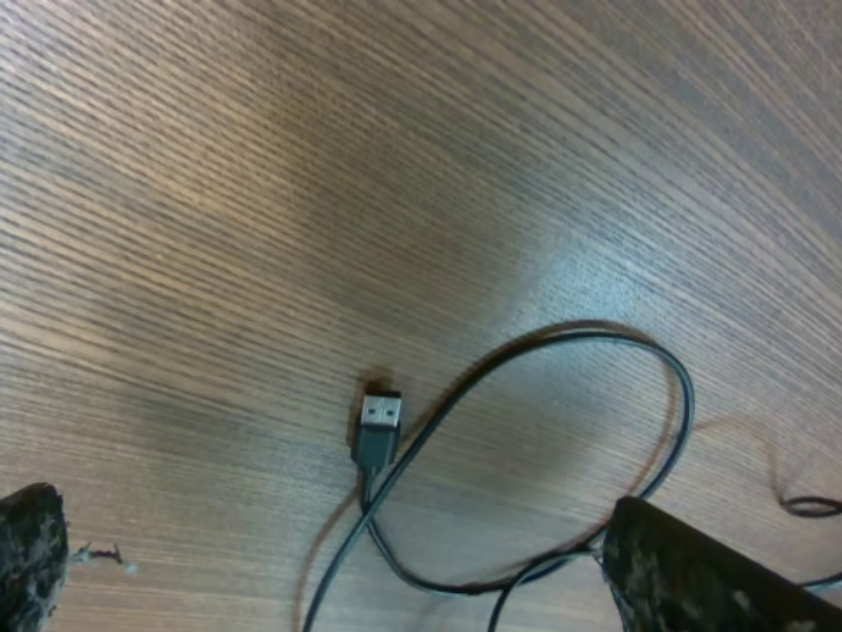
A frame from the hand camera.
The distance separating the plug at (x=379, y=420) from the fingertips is 99 mm.
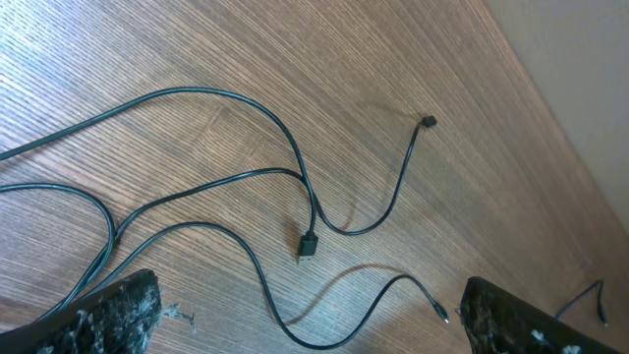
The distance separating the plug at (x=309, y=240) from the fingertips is 168 mm.
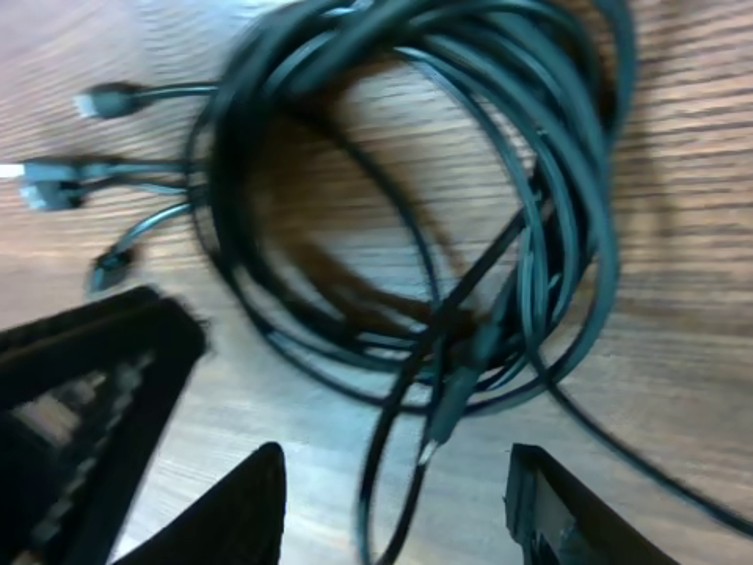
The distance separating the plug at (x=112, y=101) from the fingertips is 147 mm.
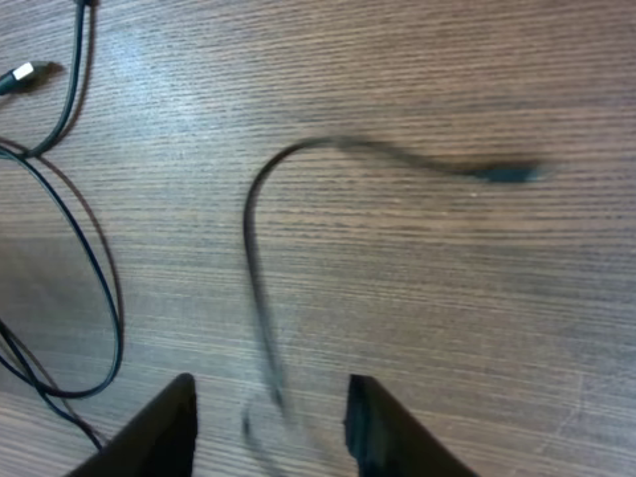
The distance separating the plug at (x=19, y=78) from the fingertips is 215 mm.
